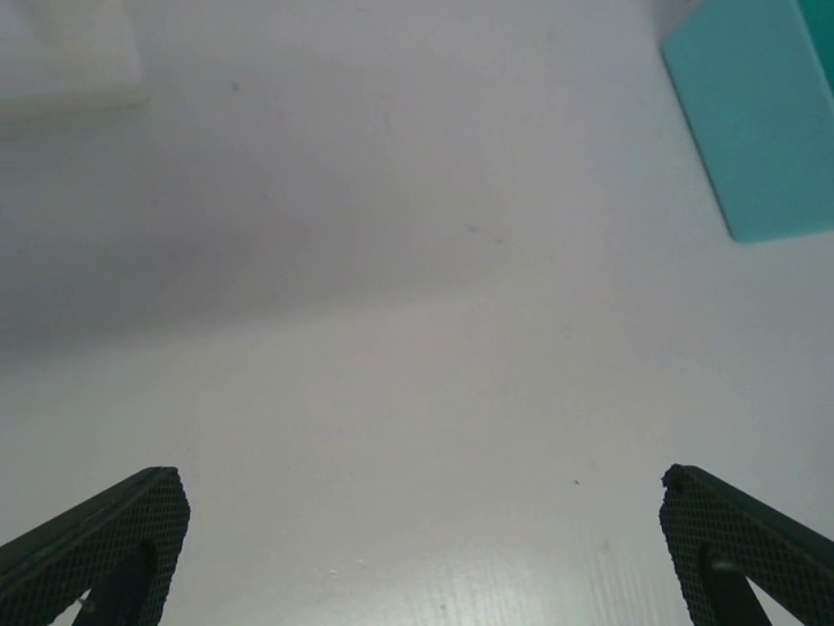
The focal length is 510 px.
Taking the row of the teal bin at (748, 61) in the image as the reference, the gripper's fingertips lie below it.
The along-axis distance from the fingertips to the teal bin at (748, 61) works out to 0.21m.
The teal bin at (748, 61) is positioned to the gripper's right.
